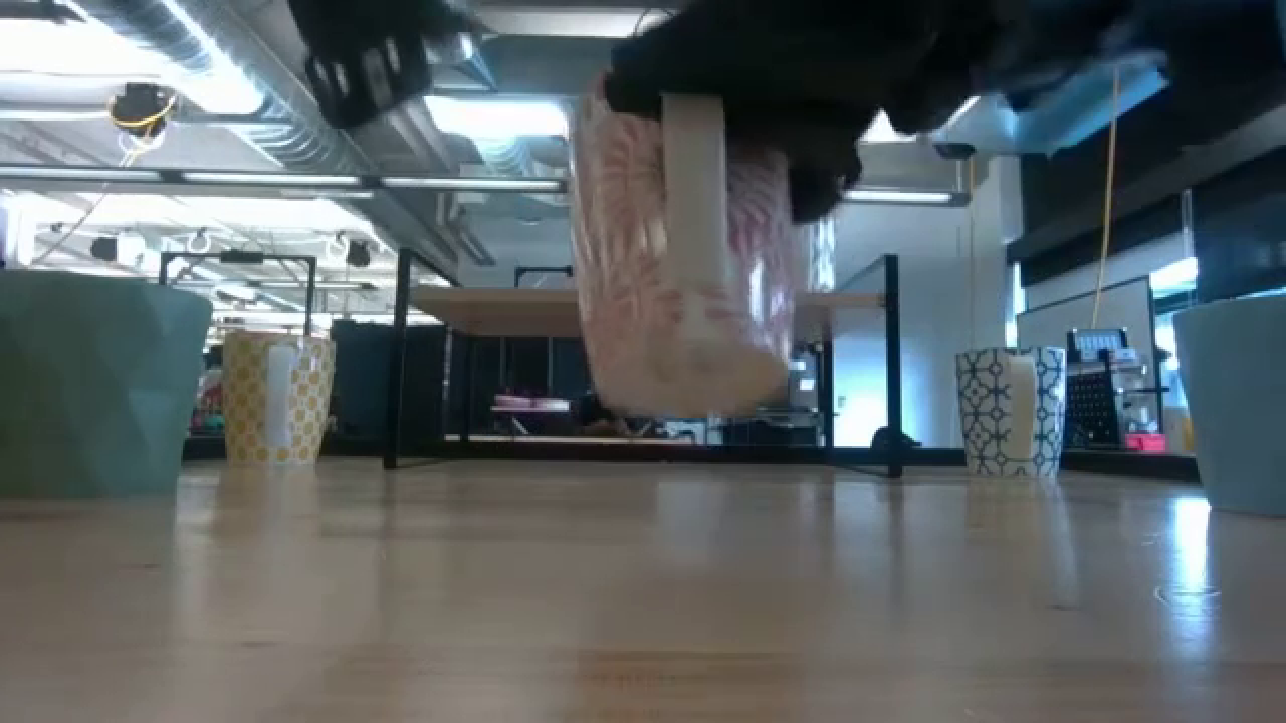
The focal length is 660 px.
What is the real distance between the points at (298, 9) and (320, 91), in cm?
4.2
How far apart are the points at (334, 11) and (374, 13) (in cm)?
2.0
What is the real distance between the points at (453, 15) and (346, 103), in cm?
11.0
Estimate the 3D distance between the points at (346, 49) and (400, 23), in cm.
5.1
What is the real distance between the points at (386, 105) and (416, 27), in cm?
9.0
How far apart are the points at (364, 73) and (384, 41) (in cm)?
2.0
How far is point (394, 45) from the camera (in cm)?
32.6
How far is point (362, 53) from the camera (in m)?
0.304
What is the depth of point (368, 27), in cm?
25.3
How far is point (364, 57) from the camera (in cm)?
30.5
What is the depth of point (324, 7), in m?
0.253
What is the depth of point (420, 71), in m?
0.337
